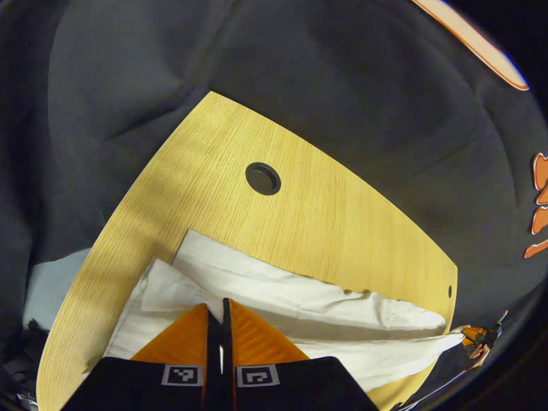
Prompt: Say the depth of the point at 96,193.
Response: About 32.2 cm

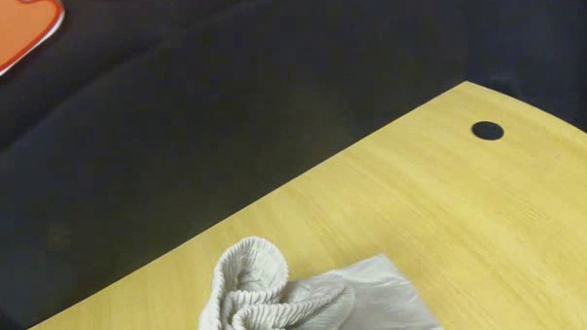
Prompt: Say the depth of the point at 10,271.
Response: About 35.7 cm

